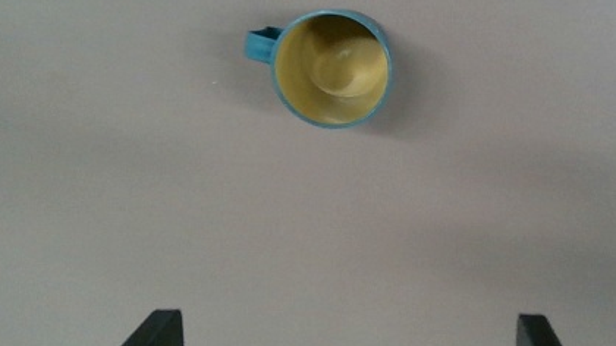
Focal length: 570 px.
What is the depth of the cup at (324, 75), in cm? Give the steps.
Real span ≈ 9.4 cm
Opposite edges: (305, 15), (341, 126)
Span in the image = sqrt((341 - 305)^2 + (126 - 15)^2) = 117 px
Distance = focal length * real span / span in the image = 570 * 9.4 / 117 = 45.8 cm
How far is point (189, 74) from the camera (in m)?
0.491
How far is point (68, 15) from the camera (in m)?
0.481
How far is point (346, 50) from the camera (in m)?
0.480
